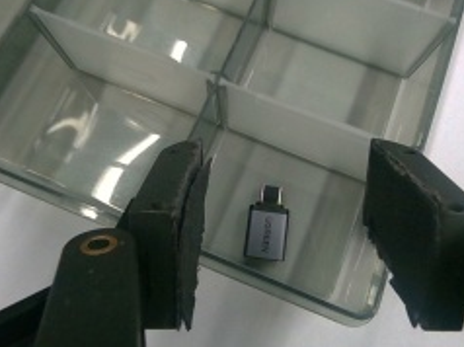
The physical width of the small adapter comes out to 1.4 cm.
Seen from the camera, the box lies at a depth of 15.6 cm.
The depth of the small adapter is 14.9 cm.
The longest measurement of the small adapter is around 2.7 cm.
